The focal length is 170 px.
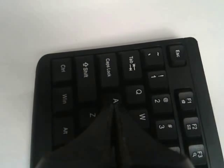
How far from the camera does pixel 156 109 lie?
13.2 cm

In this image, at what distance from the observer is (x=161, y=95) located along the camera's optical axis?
13.4cm

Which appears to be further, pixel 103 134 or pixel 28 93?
pixel 28 93

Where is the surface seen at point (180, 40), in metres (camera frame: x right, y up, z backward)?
(0.058, 0.030, -0.145)

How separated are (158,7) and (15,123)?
0.170 meters

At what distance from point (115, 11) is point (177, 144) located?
13.0 centimetres

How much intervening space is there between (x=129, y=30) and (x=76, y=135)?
0.346 ft

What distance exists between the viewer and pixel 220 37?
0.540 ft

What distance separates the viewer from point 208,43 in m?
0.164

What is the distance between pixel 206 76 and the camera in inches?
6.19

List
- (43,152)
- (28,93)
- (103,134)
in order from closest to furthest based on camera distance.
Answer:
1. (103,134)
2. (43,152)
3. (28,93)

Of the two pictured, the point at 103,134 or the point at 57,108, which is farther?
the point at 57,108

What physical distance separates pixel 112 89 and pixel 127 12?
0.083 m

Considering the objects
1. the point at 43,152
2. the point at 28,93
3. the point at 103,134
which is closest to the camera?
the point at 103,134

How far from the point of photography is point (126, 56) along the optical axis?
0.143 metres

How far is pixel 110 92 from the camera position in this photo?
0.137 metres

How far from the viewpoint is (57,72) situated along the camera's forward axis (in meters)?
0.143

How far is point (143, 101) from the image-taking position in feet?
0.439

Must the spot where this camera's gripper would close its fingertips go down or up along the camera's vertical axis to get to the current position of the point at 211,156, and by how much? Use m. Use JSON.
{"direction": "down", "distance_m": 0.024}

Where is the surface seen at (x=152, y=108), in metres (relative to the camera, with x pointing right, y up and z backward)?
(0.032, -0.024, -0.132)

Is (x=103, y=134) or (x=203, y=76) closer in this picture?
(x=103, y=134)

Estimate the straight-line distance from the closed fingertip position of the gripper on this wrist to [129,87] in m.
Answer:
0.033

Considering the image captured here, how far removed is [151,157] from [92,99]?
8.6 centimetres

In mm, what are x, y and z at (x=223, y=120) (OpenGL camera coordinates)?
(96, -37, -149)

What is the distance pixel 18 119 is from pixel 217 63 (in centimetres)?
18.5

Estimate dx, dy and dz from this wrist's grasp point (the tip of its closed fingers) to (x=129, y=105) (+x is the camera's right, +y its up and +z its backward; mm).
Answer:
(12, 11, -14)

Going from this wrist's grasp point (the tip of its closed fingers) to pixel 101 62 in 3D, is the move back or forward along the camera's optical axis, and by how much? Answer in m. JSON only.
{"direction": "forward", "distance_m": 0.022}
